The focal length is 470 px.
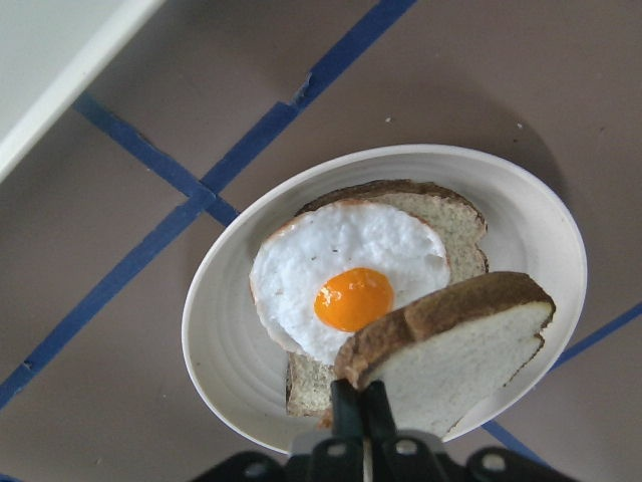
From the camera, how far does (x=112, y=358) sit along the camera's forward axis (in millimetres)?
250

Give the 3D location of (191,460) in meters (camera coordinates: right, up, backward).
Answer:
(-0.086, -0.143, -0.305)

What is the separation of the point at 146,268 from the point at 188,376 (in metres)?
0.08

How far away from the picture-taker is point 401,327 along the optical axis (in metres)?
0.15

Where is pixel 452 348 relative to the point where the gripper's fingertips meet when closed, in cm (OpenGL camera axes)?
(3.4, 2.0, -0.3)

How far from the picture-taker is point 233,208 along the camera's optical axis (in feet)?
0.69

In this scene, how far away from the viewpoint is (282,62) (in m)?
0.18

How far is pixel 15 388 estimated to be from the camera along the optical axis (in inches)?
9.93

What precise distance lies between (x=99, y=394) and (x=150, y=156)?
150 mm

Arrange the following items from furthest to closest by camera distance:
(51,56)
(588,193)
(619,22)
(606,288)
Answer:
(606,288)
(588,193)
(619,22)
(51,56)

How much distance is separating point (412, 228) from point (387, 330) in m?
0.06

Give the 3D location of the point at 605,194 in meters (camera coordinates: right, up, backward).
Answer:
(0.142, 0.023, -0.234)

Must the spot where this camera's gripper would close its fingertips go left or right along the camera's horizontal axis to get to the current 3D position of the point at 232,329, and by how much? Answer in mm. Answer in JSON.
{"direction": "left", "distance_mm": 57}

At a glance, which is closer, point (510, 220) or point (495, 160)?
point (495, 160)

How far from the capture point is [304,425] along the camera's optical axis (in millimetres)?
274

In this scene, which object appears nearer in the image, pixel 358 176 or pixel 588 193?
pixel 358 176

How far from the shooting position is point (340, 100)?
0.627 ft

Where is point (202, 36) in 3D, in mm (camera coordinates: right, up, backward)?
(-45, 76, -173)

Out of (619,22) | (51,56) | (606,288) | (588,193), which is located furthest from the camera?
(606,288)

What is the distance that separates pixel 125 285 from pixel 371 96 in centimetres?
14.5

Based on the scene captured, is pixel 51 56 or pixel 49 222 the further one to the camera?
pixel 49 222

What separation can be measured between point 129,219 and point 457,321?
5.74 inches

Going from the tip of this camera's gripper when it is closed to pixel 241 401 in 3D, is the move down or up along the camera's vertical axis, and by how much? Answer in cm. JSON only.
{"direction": "down", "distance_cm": 2.8}

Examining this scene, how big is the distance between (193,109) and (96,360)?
0.490 ft

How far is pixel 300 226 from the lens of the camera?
0.19m

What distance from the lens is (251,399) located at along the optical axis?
255 millimetres

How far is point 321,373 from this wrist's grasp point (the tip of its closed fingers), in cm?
8.9
